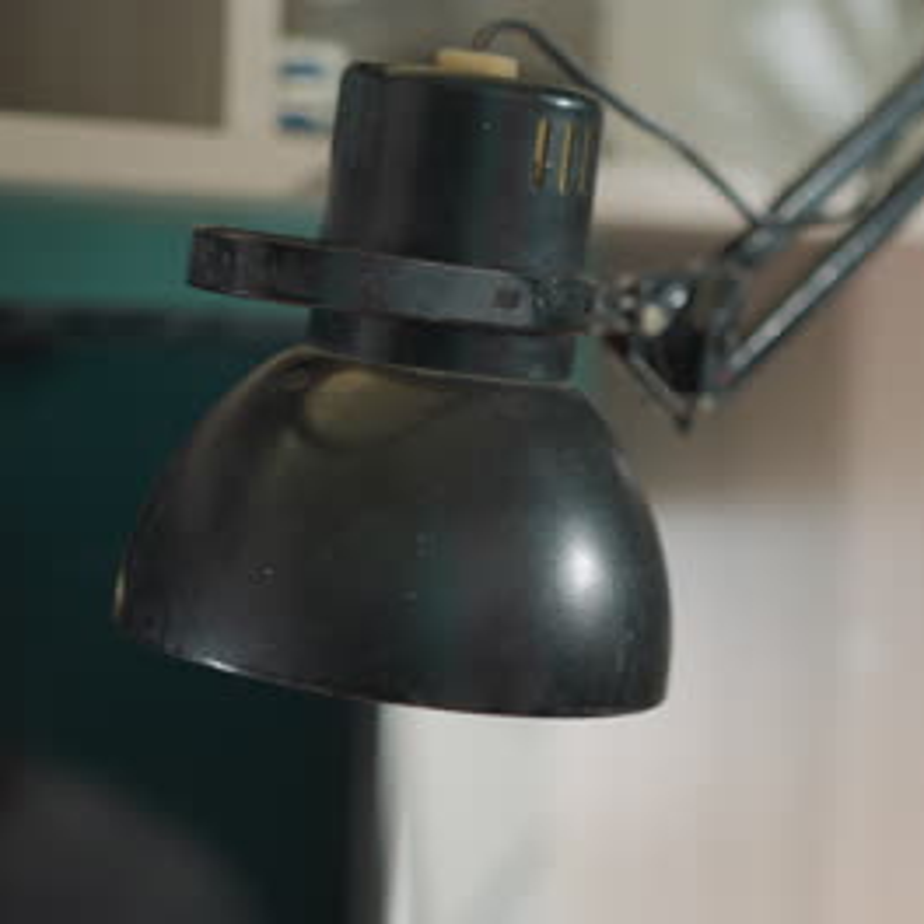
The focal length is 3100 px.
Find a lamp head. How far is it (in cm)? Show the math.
Location: (418, 435)
Edges: (390, 701), (453, 78)
Apparent span = sqrt((453 - 390)**2 + (701 - 78)**2) = 626 px
Actual span ~ 18.0 cm
Depth = focal length * actual span / apparent span = 3100 * 18.0 / 626 = 89.1 cm
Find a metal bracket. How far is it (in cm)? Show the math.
Location: (383, 285)
Edges: (190, 257), (589, 313)
Apparent span = sqrt((589 - 190)**2 + (313 - 257)**2) = 403 px
Actual span ~ 11.5 cm
Depth = focal length * actual span / apparent span = 3100 * 11.5 / 403 = 88.5 cm
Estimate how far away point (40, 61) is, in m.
1.298
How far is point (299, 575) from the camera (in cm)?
86.6
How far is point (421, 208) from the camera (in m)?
0.896
